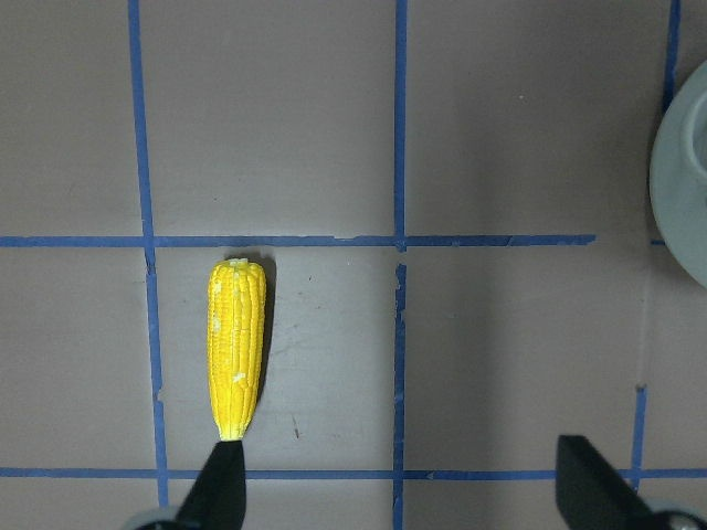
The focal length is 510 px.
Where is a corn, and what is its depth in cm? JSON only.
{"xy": [236, 282], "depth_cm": 44.4}
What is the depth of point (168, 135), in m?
0.469
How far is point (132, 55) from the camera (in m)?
0.458
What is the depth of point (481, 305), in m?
0.492
